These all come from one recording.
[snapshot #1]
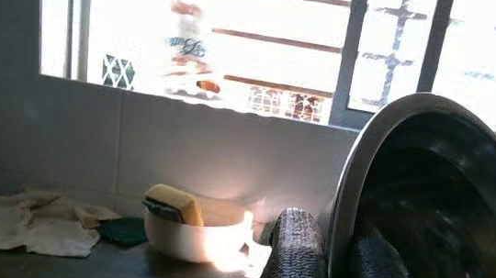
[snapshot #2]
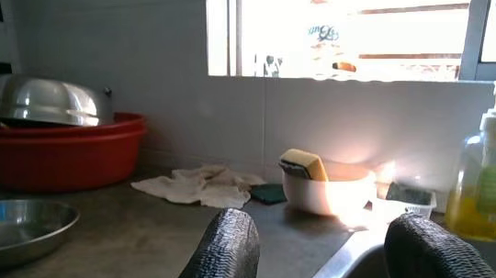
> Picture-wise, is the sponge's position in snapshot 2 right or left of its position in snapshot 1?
Right.
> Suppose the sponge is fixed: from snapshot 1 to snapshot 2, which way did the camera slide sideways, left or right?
Left.
